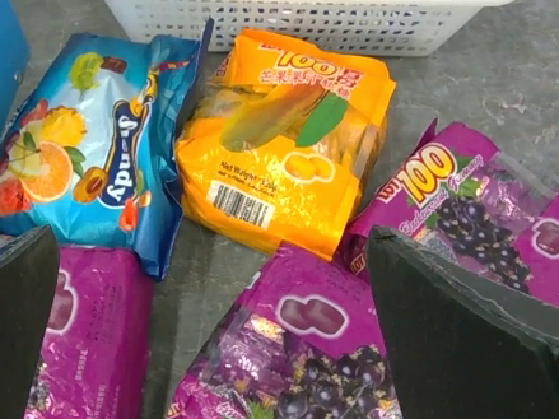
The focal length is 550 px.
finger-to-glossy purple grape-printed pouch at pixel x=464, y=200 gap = 28.2 centimetres
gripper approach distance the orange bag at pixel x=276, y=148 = 16.2 centimetres
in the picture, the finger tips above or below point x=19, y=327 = above
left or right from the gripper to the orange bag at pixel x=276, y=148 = right
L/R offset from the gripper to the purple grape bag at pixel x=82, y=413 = 6.9 centimetres to the left
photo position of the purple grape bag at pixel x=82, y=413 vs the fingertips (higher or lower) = lower
